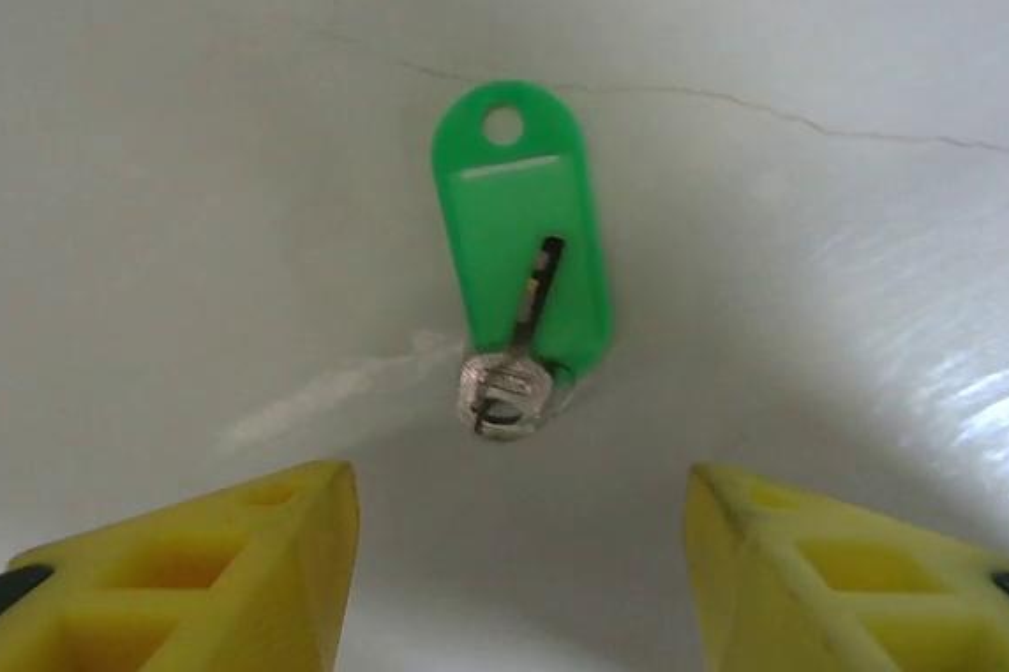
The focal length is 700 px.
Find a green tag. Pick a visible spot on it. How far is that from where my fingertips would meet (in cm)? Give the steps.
Where the fingertips would meet: at (523, 496), depth ≈ 9.4 cm
Green tag: at (514, 194), depth ≈ 10.2 cm
Ahead = object depth − fingertip depth = 10.2 − 9.4 = 0.8 cm
Right of the fingertips ≈ -0.1 cm
Down from the fingertips ≈ -4.1 cm
Total distance = √(ahead² + right² + down²) = √(0.8² + (-0.1)² + (-4.1)²) = 4.2 cm
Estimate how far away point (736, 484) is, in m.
0.08
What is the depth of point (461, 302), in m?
0.11
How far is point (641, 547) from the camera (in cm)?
12.8
